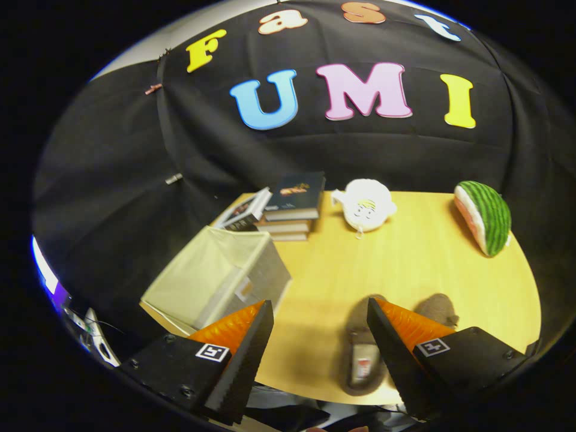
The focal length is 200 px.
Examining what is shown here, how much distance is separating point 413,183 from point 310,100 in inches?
24.60

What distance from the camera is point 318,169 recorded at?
2.883 feet

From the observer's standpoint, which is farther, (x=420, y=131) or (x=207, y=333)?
(x=420, y=131)

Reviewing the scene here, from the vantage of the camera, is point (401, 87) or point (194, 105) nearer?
point (401, 87)

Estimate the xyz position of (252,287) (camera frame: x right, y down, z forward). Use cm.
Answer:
(-6.7, 14.1, 32.2)

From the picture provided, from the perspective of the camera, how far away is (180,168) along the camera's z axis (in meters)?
1.102

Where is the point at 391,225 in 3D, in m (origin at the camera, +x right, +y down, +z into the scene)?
(0.301, 0.030, 0.519)

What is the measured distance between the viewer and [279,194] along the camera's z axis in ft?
2.061

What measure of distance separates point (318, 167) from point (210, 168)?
2.050 feet

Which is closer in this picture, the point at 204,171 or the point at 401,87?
the point at 401,87

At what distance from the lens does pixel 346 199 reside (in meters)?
0.549

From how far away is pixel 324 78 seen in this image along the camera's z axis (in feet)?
2.015

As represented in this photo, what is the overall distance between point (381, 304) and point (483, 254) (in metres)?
0.460

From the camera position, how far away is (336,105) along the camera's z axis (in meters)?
0.677

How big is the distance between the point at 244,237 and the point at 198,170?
0.880 metres

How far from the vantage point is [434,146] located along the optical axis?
0.621 meters

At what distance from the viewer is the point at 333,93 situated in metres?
0.647

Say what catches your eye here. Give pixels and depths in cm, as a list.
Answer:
- watermelon-slice plush (486,218): 29.5 cm
- white plush toy (366,204): 50.6 cm
- beige fabric storage box (218,278): 51.1 cm
- wooden table (411,258): 39.5 cm
